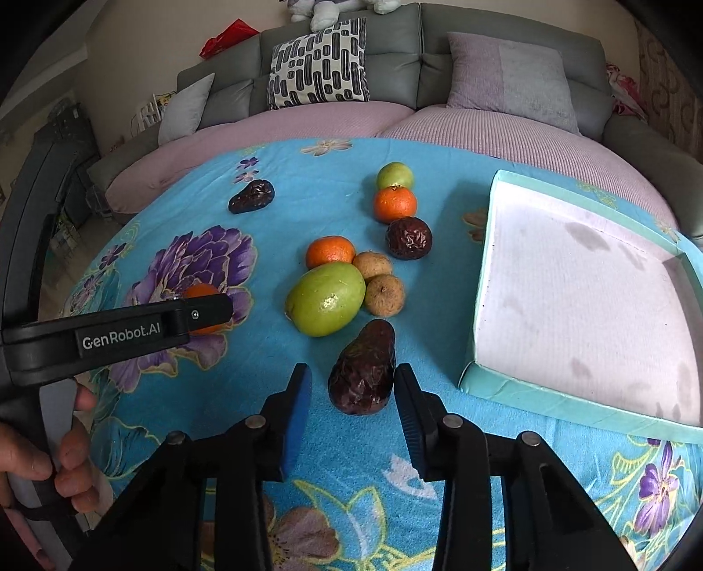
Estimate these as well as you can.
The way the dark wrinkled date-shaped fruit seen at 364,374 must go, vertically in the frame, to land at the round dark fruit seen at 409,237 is up.
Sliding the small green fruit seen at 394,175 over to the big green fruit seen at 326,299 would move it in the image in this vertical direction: down.
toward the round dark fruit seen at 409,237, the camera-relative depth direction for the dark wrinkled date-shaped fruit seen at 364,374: farther
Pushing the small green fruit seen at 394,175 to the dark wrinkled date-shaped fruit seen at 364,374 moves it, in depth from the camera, closer
